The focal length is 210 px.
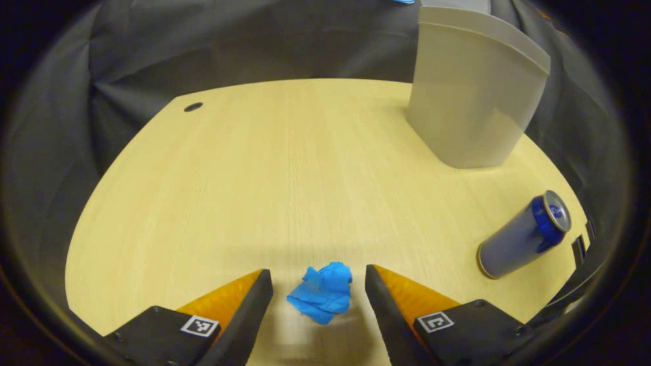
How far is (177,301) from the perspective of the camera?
13.2cm

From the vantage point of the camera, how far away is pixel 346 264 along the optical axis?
0.18m

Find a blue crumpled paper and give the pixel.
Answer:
(322,291)

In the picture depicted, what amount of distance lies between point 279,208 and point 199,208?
0.323ft

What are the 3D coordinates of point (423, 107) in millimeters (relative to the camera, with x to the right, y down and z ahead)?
(160, -136, 290)

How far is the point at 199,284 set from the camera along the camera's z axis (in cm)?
15.1

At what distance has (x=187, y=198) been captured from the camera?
8.77 inches

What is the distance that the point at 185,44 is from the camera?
35.4cm

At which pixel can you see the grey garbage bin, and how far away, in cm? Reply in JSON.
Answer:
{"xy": [471, 88], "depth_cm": 17.7}

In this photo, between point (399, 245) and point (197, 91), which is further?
point (197, 91)

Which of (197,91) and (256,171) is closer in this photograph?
(256,171)

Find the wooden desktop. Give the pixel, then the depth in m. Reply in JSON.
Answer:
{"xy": [263, 190], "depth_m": 0.237}

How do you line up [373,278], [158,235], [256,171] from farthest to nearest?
[256,171] > [158,235] > [373,278]

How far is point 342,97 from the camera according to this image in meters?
0.42

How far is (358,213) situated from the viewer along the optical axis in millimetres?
217

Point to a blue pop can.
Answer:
(525, 235)

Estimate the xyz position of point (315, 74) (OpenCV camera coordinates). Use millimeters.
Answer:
(-25, -343, 513)

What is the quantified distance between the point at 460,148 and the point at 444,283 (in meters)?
0.20

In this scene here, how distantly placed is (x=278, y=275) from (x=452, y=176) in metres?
0.26

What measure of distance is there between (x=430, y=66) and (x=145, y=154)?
1.716 ft

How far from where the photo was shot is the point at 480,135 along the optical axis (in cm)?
21.5
